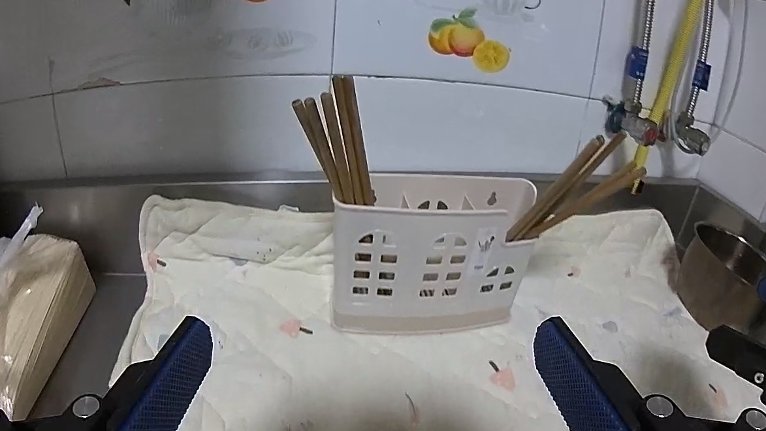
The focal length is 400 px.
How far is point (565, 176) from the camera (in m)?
0.282
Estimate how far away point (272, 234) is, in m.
0.411
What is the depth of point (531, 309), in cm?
42.8
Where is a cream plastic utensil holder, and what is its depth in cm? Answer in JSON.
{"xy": [425, 260], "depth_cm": 34.6}
